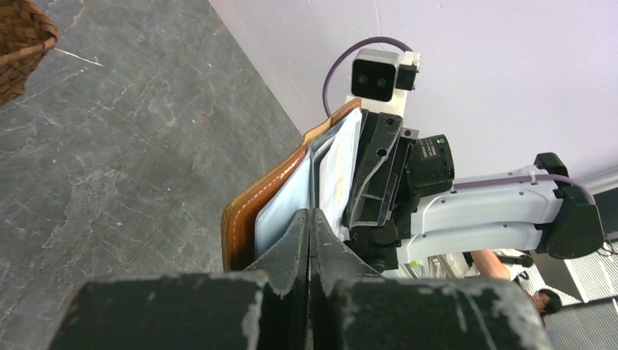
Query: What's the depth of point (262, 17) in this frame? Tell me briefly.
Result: The distance from the camera to point (262, 17) is 65 cm.
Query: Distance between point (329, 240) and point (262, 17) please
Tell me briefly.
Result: Straight-line distance, point (329, 240) to point (262, 17): 66 cm.
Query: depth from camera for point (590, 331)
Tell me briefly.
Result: Point (590, 331) appears at a camera distance of 356 cm.
